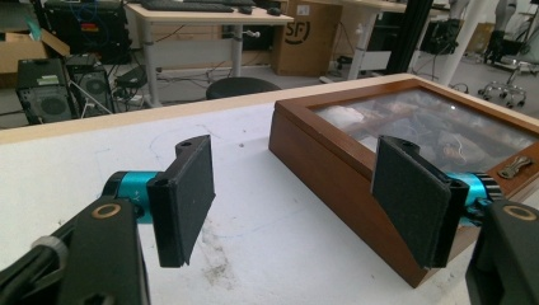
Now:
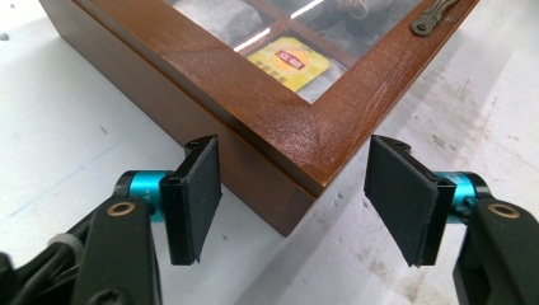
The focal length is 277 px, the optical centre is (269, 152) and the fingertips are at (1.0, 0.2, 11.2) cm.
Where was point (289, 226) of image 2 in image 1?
[416, 279]
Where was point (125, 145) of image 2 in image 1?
[308, 211]
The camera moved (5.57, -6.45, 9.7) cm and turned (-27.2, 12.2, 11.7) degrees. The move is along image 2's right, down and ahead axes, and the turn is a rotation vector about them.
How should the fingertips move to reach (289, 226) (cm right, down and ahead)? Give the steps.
Match in image 1: (416, 279)
Lens distortion: small
Without the rotation = (416, 279) rotated by (27.2, -12.2, -11.7) degrees = (346, 114)
Parallax in y = 114 - 226 = -112 px
Pixels from centre = 114 - 152 = -38 px
Depth = (focal length · move down - pixels from centre · move ahead) / parallax = (277 · (-6.45) - (-38) · 9.7) / (-112) = (-1786.65 - (-368.6)) / (-112) = -1418.05 / (-112) = 12.7 cm
Right of the camera = (x - centre x) · depth / focal length = (289 - 269) · 12.7 / 277 = 0.9 cm
Down from the camera = (y - centre y) · depth / focal length = (226 - 152) · 12.7 / 277 = 3.4 cm
From the fingertips = (right, down, depth) - fingertips = (0.9, 3.4, 12.7) - (1.0, 0.2, 11.2) = (-0.1, 3.2, 1.5) cm
If I closed now, would that point be between the fingertips? no
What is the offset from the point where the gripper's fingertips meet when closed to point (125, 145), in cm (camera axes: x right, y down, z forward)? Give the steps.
Match in image 1: (308, 211)
Lens distortion: small
Without the rotation = (308, 211) rotated by (27.2, -12.2, -11.7) degrees = (246, 74)
Parallax in x = 246 - 125 = 121 px
Pixels from centre = 246 - 269 = -23 px
Depth = (focal length · move right - pixels from centre · move ahead) / parallax = (277 · 5.57 - (-23) · 9.7) / 121 = (1542.89 - (-223.1)) / 121 = 1765.99 / 121 = 14.6 cm
Right of the camera = (x - centre x) · depth / focal length = (125 - 269) · 14.6 / 277 = -7.6 cm
Down from the camera = (y - centre y) · depth / focal length = (145 - 152) · 14.6 / 277 = -0.4 cm
From the fingertips = (right, down, depth) - fingertips = (-7.6, -0.4, 14.6) - (1.0, 0.2, 11.2) = (-8.6, -0.6, 3.4) cm
If I closed now, would that point be between the fingertips? no
